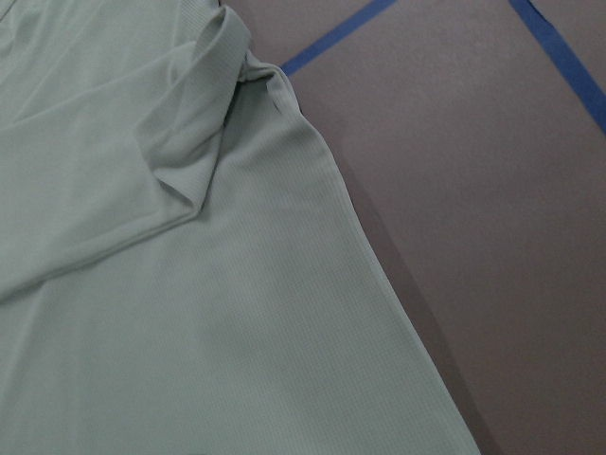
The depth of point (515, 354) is 21 cm.
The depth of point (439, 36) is 25 cm.
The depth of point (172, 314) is 29 cm.
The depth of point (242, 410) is 26 cm.
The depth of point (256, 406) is 26 cm.
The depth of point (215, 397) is 27 cm.
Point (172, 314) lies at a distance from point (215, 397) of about 6 cm.
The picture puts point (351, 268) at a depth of 24 cm.
